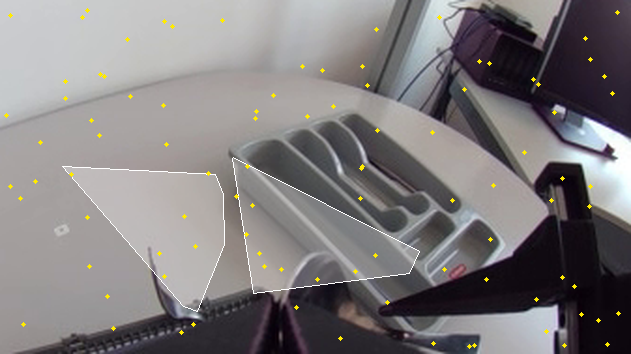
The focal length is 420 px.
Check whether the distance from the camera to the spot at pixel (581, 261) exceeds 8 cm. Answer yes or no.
yes

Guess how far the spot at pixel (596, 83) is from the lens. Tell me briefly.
Estimated at 108.2 cm.

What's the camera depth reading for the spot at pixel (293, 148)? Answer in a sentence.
Its depth is about 61.3 cm.

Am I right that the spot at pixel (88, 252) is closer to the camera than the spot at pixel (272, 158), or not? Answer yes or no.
yes

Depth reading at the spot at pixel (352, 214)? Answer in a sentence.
It's roughly 56.4 cm from the lens.

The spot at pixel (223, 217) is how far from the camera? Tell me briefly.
About 55.2 cm from the camera.

